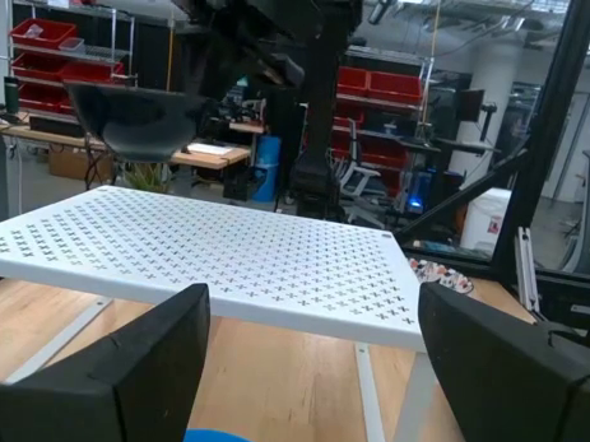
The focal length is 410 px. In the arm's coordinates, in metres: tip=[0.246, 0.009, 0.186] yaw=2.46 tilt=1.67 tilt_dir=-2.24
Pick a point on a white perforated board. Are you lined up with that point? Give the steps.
White perforated board: at (312, 275)
Going straight down, the gripper lands: below the picture
Error right in the picture: about 0.022 m
Error up in the picture: about 0.173 m
Picture right, in the arm's axes = (cos(yaw), sin(yaw)) = (cos(2.46), sin(2.46)) = (-0.777, 0.630)
Picture up, in the arm's axes = (-sin(yaw), cos(yaw)) = (-0.630, -0.777)
Move = error right * picture right + error up * picture up = 0.022 * (-0.777, 0.630) + 0.173 * (-0.630, -0.777) = (-0.126, -0.121) m
Goal = tip + move = (0.246, 0.009) + (-0.126, -0.121) = (0.120, -0.112) m
Length of the move = sqrt((-0.126)^2 + (-0.121)^2) = 0.175 m
Lined up (within 0.02 m)? 0.175 >= 0.02, so no
